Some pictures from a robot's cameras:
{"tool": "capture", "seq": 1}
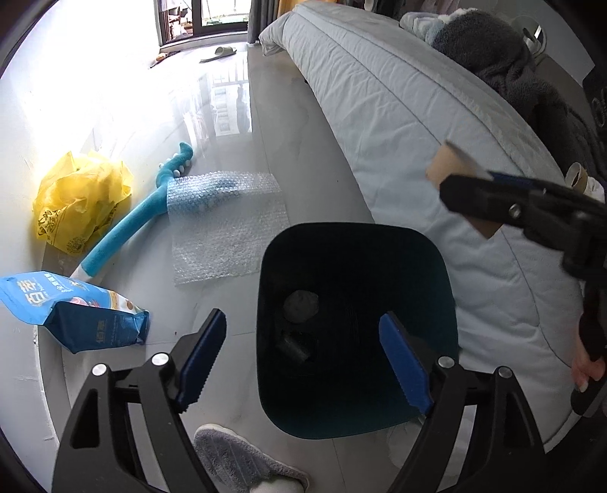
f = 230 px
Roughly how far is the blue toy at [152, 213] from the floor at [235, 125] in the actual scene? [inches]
17.0 inches
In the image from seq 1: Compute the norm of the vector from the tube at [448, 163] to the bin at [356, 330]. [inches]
16.6 inches
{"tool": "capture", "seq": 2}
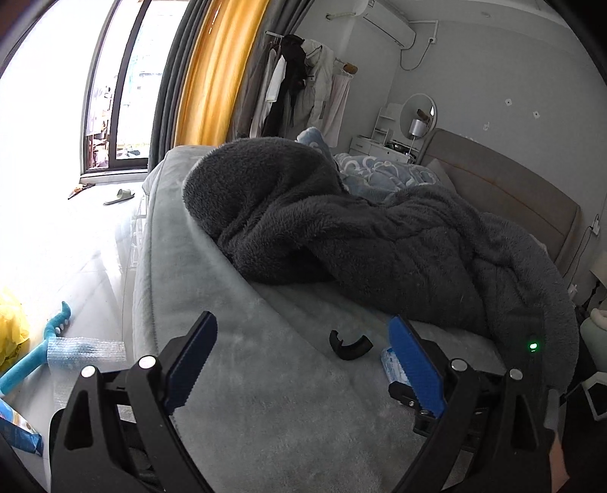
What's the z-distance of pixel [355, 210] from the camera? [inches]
13.9 inches
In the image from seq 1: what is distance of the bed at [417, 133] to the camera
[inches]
9.6 inches
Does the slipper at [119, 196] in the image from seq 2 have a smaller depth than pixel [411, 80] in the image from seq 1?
no
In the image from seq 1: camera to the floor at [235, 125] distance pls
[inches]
27.9 inches
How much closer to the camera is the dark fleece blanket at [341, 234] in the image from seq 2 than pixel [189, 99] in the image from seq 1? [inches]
19.8 inches
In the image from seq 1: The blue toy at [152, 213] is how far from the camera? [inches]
19.4 inches
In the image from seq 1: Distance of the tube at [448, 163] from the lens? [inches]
3.6 inches
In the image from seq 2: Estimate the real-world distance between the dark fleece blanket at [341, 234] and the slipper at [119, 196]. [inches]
64.6 inches
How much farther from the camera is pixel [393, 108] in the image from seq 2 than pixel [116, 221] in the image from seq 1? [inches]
61.8 inches
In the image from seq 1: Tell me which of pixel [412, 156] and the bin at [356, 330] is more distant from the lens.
the bin at [356, 330]
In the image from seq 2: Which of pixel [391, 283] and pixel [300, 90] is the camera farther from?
pixel [300, 90]
